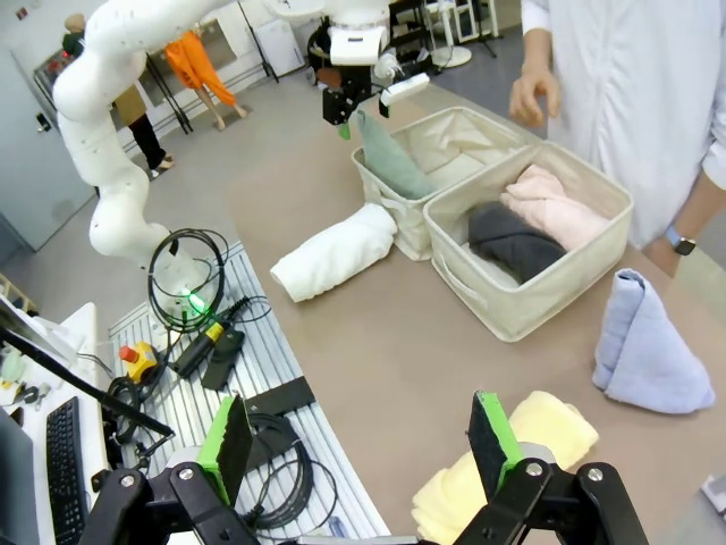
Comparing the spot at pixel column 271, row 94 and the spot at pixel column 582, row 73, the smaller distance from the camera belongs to the spot at pixel column 582, row 73.
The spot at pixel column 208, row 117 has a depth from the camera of 3.83 metres.
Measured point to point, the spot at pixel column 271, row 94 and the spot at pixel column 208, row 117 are 0.75 metres apart.
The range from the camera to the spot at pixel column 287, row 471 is 0.71 metres.
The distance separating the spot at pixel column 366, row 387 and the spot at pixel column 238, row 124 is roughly 3.46 metres.
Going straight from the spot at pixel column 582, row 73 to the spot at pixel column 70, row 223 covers 4.60 metres.
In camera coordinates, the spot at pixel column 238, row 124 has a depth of 3.46 metres.
